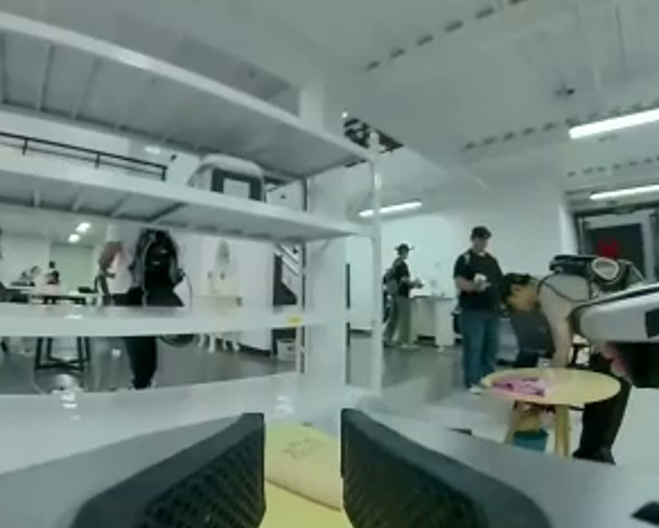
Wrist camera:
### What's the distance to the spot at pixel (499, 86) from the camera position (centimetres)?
About 269.9 centimetres.

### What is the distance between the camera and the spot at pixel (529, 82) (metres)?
Looks like 2.572 metres.

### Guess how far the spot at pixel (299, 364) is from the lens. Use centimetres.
Roughly 214.2 centimetres.

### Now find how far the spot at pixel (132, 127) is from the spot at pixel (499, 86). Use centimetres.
Approximately 294.7 centimetres.

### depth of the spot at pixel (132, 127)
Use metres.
Approximately 1.362 metres.

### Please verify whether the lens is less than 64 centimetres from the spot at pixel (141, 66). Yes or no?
No.

